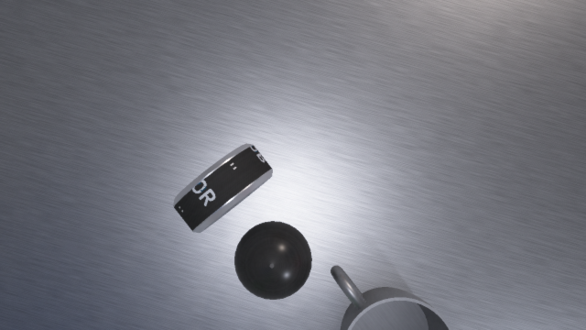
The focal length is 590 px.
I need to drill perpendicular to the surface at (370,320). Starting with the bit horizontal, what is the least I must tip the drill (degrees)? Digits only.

90

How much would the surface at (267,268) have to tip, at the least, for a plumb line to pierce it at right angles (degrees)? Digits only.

7

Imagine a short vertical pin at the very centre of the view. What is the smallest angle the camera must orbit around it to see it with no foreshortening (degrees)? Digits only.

89

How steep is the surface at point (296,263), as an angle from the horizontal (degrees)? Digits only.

37

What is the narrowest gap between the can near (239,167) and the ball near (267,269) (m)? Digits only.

0.024

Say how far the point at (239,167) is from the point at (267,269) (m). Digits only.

0.086

